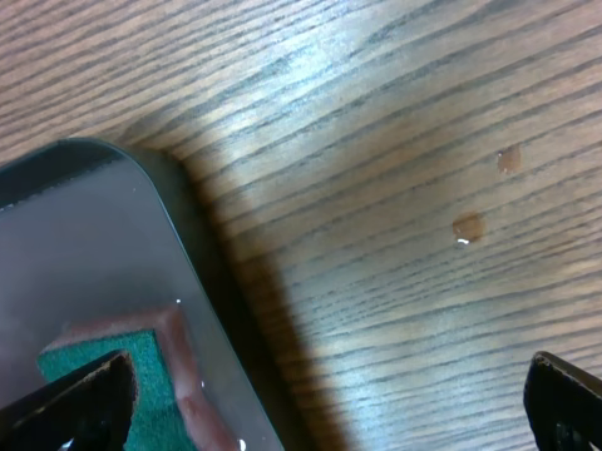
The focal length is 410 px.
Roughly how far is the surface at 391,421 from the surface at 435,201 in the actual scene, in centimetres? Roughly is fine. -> 11
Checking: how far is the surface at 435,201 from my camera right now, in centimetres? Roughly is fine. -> 16
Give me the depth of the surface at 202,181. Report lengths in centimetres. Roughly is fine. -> 18
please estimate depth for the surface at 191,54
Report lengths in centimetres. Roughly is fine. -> 16
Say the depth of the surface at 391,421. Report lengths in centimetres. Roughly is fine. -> 20
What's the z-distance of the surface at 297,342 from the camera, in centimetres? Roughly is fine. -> 19
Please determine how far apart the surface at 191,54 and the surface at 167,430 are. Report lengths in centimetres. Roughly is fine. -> 16
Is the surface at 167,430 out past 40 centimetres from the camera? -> nope
